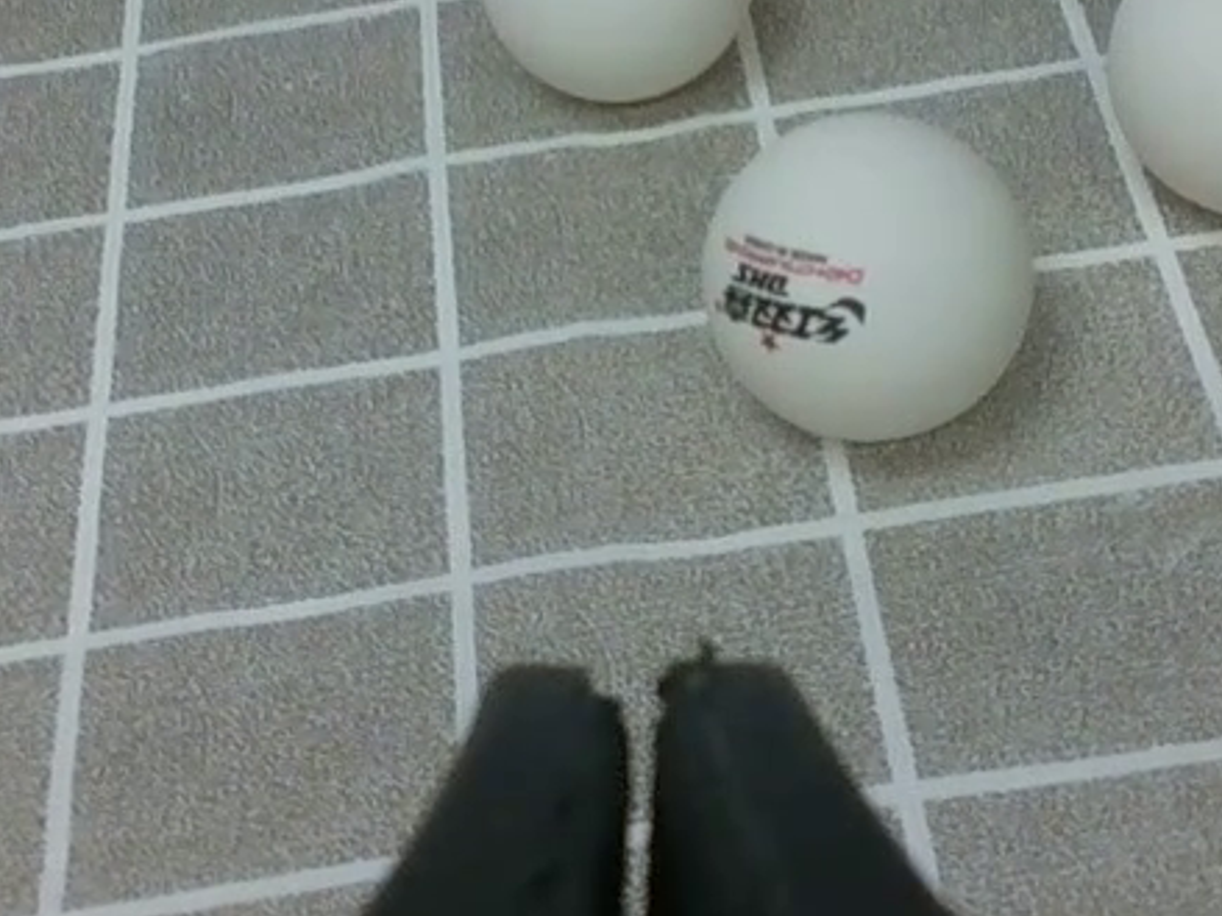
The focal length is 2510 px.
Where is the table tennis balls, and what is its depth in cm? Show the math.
Pixel: (867, 279)
Opposite edges: (705, 319), (1029, 238)
Size in the image = √((1029 − 705)² + (319 − 238)²) = 334 px
Physical size ≈ 4.1 cm
Distance = focal length × physical size ÷ size in the image = 2510 × 4.1 ÷ 334 = 30.8 cm
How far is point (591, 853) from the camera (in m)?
0.096
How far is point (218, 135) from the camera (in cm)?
37.4
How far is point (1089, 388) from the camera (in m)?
0.317
